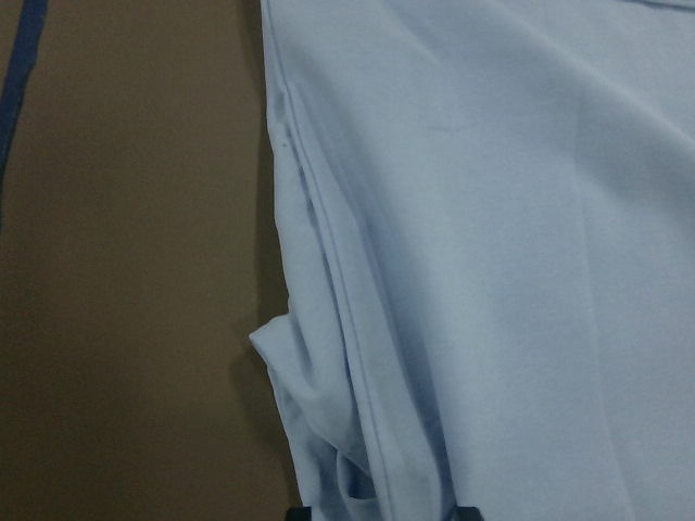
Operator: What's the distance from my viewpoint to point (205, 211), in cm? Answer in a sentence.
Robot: Seen from the camera, point (205, 211) lies at a depth of 19.9 centimetres.
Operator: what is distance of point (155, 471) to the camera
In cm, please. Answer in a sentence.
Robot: Along the camera's viewing axis, point (155, 471) is 17.3 centimetres out.
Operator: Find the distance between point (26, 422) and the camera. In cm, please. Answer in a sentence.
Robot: Point (26, 422) is at a depth of 17.1 centimetres.
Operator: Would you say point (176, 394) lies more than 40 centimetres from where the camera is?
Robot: No.
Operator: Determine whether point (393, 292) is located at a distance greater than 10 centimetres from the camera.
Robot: Yes.
